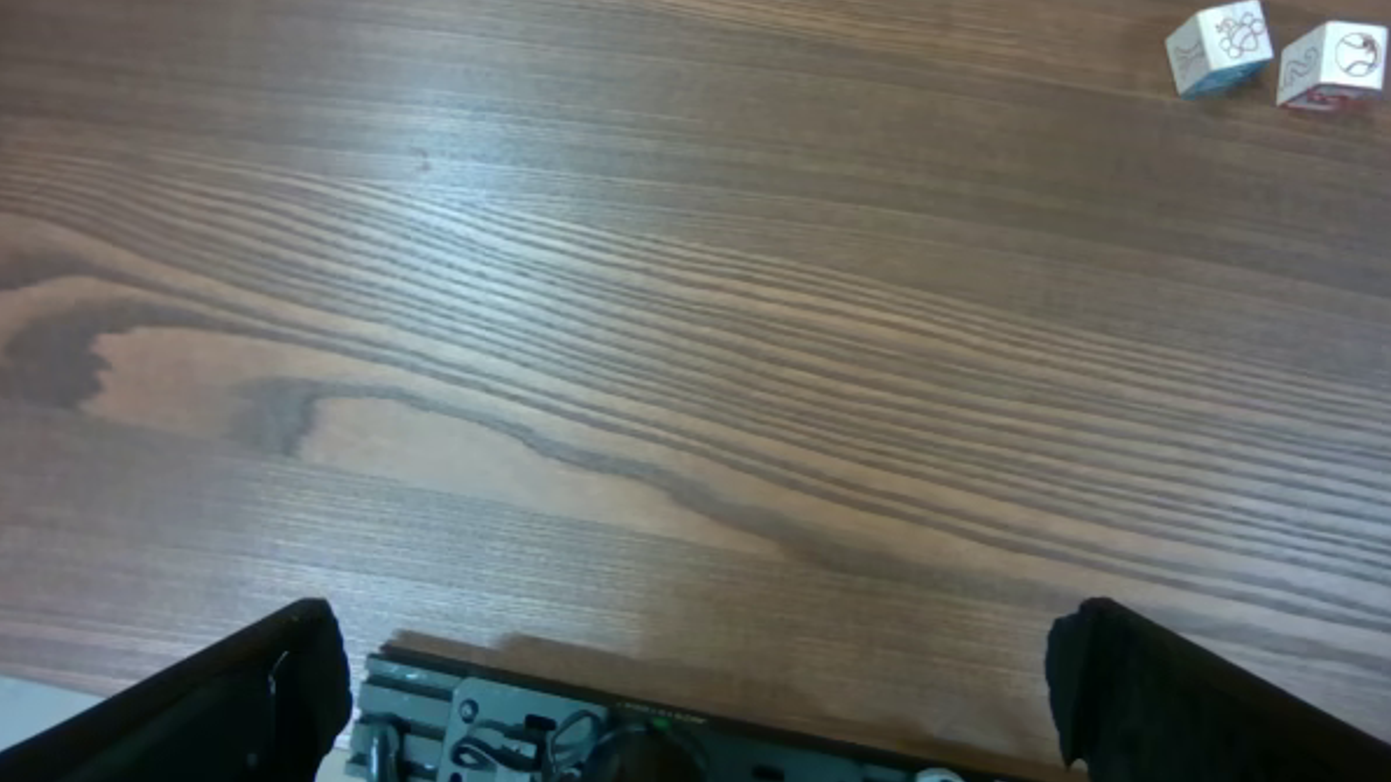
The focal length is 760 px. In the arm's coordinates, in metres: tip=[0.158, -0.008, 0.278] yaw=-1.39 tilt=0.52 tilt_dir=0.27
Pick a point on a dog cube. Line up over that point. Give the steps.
Dog cube: pixel (1219, 52)
Going straight down, the gripper lands at: (737, 476)
Offset right in the image ≈ 0.230 m
Offset up in the image ≈ 0.206 m
Image right, in the arm's axes = (cos(yaw), sin(yaw)) = (cos(-1.39), sin(-1.39)) = (0.180, -0.984)
Image up, in the arm's axes = (-sin(yaw), cos(yaw)) = (0.984, 0.180)
Move = offset right * image right + offset up * image up = 0.230 * (0.180, -0.984) + 0.206 * (0.984, 0.180) = (0.244, -0.189) m
New position = tip + move = (0.158, -0.008) + (0.244, -0.189) = (0.402, -0.197) m
Distance to move = sqrt(0.244^2 + (-0.189)^2) = 0.309 m
Lined up before moving (within 0.02 m)? 0.309 >= 0.02, so no
